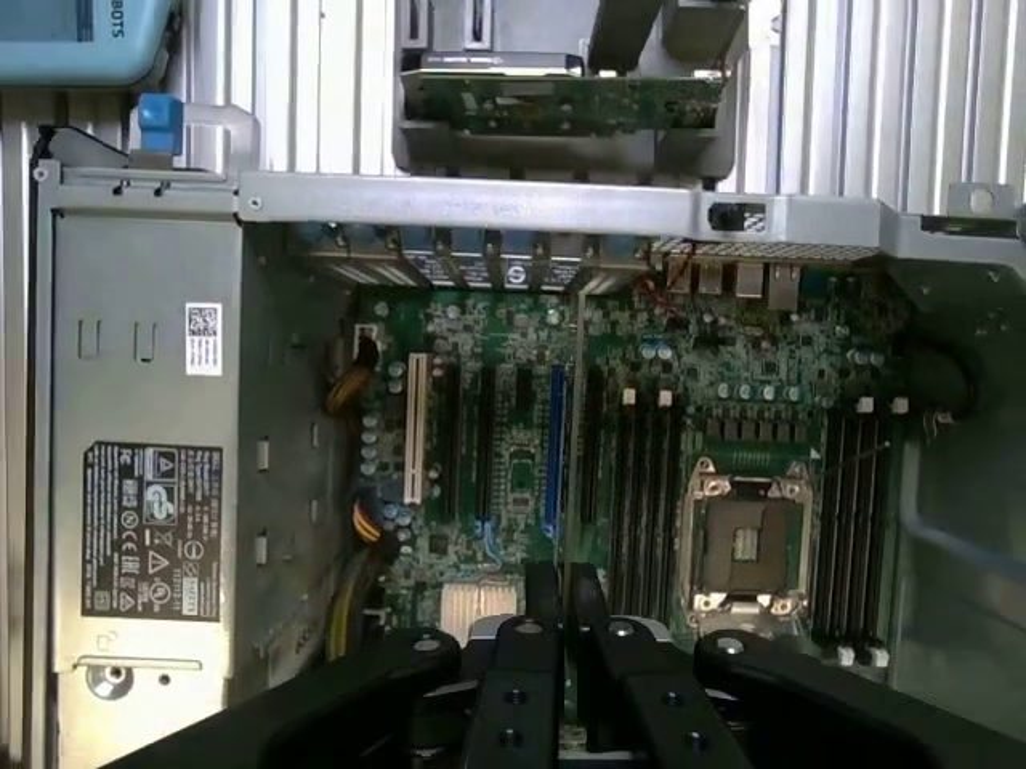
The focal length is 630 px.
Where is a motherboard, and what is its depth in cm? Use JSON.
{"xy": [685, 433], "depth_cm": 37.0}
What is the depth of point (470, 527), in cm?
37.3
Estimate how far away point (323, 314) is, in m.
0.317
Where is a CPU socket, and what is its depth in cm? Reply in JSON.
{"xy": [746, 524], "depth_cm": 37.2}
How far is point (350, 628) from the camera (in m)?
0.297
